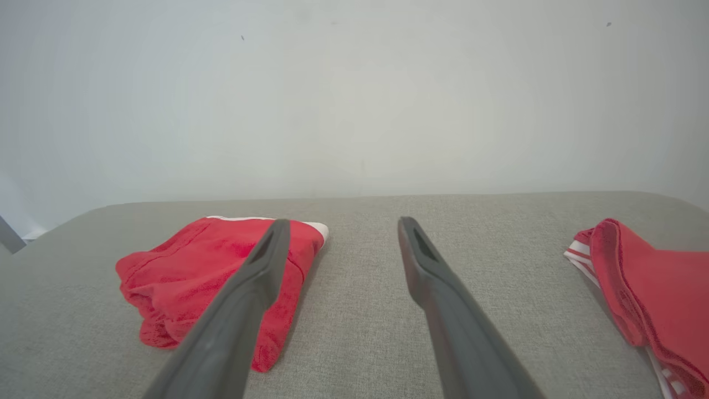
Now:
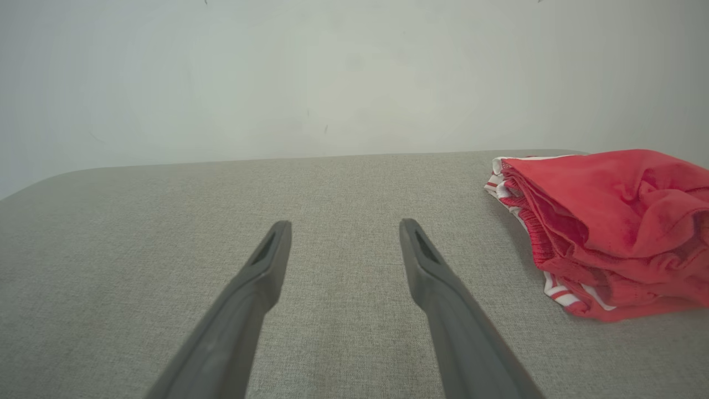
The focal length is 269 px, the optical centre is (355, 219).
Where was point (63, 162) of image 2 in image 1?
[102, 191]
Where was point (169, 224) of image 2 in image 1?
hidden
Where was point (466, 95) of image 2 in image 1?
[520, 127]
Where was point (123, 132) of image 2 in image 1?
[159, 164]
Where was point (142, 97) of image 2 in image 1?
[178, 131]
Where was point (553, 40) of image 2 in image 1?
[623, 67]
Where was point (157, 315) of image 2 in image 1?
out of view
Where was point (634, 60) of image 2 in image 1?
out of view
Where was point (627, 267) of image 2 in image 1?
out of view
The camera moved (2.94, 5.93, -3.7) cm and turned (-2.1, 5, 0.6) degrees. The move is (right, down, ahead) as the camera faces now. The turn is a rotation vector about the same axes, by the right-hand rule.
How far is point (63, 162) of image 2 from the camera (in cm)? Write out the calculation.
In image 1: (102, 191)
Lens distortion: too large to triangulate
Estimated depth: about 68.0 cm
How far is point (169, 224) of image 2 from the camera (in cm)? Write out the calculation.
In image 1: hidden, so can't triangulate
Estimated depth: about 29.7 cm
